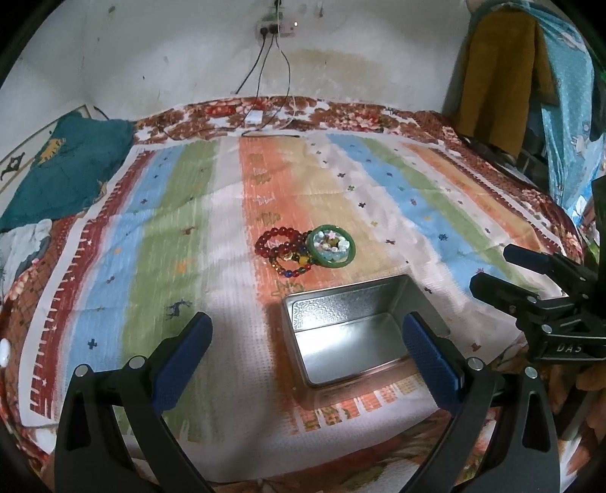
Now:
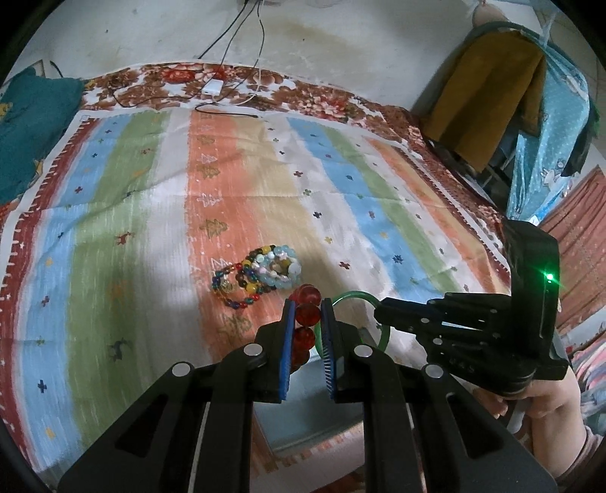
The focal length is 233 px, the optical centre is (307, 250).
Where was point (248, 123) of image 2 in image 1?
[291, 141]
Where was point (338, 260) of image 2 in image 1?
[383, 238]
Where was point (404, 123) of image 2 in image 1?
[437, 125]
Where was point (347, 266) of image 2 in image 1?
[393, 242]
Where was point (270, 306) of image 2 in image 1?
[321, 274]
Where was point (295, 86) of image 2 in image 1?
[329, 107]
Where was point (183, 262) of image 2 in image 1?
[242, 244]
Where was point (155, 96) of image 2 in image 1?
[202, 129]
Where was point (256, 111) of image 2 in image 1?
[297, 132]
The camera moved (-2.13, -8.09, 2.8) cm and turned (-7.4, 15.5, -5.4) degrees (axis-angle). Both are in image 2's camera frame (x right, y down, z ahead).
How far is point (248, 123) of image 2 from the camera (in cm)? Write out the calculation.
Same point in image 1: (291, 141)
Lens distortion: too large to triangulate
Depth by eye ~ 57.1 cm
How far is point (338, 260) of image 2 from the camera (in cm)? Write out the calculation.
Same point in image 1: (383, 238)
Lens distortion: small
With the camera's turn undone = (383, 238) rotated by (7.4, -15.5, 5.4) degrees = (320, 213)
Disparity in y = 213 - 260 = -47 px
Pixels from centre = 213 - 250 = -37 px
Depth = (focal length * move down - pixels from centre * move ahead) / disparity = (233 * (-8.09) - (-37) * 2.8) / (-47) = (-1884.97 - (-103.6)) / (-47) = -1781.37 / (-47) = 37.9 cm
